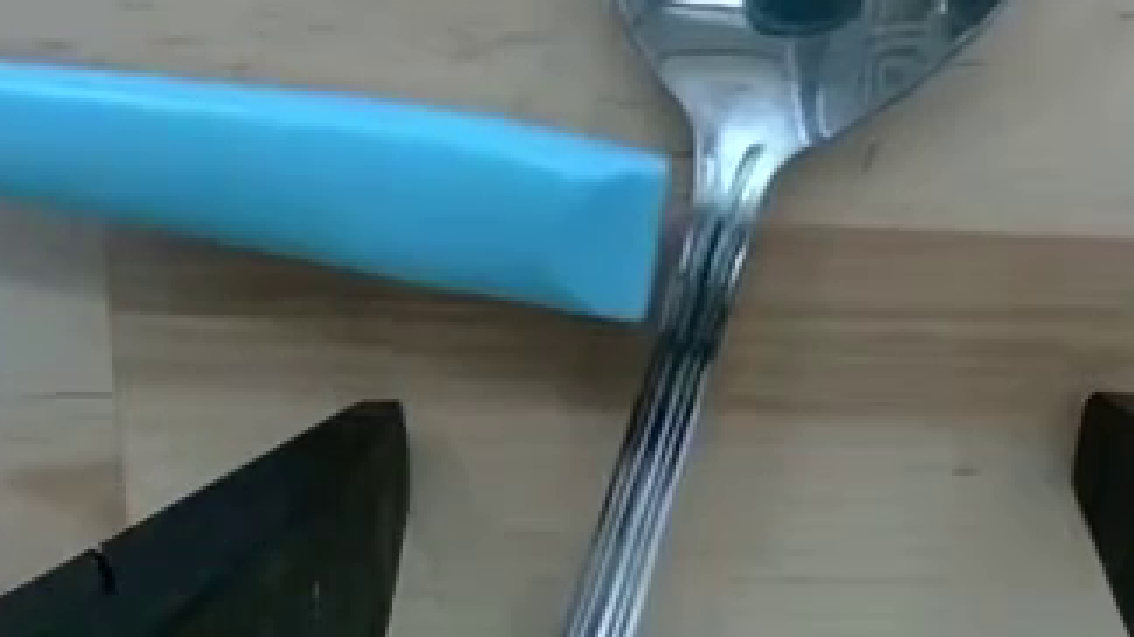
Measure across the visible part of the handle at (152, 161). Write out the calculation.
Real size ≈ 1.3 cm
Endpoints: (141, 223), (167, 78)
Size in the image = sqrt((167 - 141)^2 + (223 - 78)^2) = 147 px
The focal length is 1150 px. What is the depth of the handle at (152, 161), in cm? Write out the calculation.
Distance from the camera = focal length * real size / size in the image = 1150 * 1.3 / 147 = 10.2 cm
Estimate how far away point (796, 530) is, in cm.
11.4
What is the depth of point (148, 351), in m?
0.11
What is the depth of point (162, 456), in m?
0.12
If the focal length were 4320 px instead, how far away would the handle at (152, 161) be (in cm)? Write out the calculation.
Distance from the camera = focal length * real size / size in the image = 4320 * 1.3 / 147 = 38.2 cm
